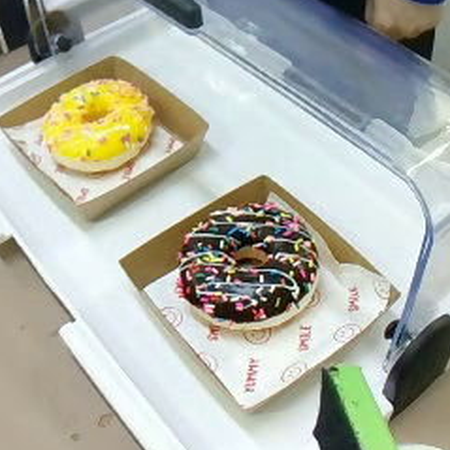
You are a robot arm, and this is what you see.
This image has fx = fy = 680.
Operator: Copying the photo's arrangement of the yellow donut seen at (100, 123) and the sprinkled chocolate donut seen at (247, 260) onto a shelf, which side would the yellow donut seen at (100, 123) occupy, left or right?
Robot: left
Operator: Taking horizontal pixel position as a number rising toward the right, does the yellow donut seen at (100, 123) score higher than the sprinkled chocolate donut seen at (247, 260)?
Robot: no
